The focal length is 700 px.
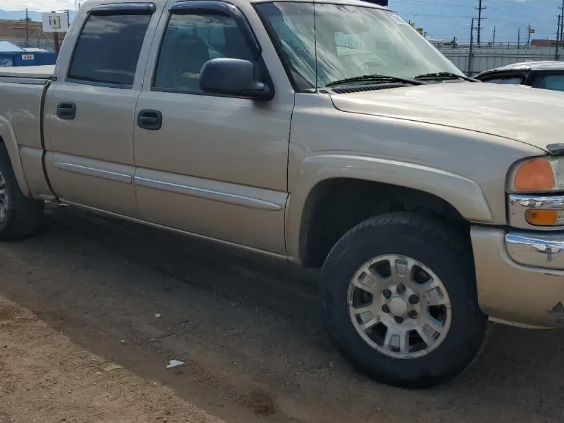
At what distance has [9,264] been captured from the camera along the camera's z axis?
5.65 m

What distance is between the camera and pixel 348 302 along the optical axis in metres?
3.58

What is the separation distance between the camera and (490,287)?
310 centimetres

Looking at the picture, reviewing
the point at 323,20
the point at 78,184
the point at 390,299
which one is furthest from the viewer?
the point at 78,184

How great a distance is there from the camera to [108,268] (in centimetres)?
554

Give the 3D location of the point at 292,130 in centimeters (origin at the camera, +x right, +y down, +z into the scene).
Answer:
(6, -43, 377)

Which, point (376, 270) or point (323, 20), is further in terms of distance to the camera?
point (323, 20)

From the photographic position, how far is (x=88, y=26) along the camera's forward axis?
5.27 meters

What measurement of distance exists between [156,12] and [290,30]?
1121 mm

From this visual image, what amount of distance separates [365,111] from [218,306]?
1.84 metres

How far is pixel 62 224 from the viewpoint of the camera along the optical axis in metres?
6.81

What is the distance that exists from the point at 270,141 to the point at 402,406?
1546mm

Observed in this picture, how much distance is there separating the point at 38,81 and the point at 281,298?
2.54 m

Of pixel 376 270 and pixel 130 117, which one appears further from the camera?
pixel 130 117

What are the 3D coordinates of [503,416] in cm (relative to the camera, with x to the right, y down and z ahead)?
(104, 97, 331)

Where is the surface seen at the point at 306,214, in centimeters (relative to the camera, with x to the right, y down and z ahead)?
(13, 2, 379)

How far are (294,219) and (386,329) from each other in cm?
77

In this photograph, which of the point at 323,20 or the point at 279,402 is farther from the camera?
the point at 323,20

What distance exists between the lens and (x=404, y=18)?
524cm

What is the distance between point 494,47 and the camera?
37886mm

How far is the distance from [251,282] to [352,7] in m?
2.08

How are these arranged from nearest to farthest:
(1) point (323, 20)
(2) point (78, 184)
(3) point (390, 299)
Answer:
(3) point (390, 299)
(1) point (323, 20)
(2) point (78, 184)

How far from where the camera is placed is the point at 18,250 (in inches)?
236
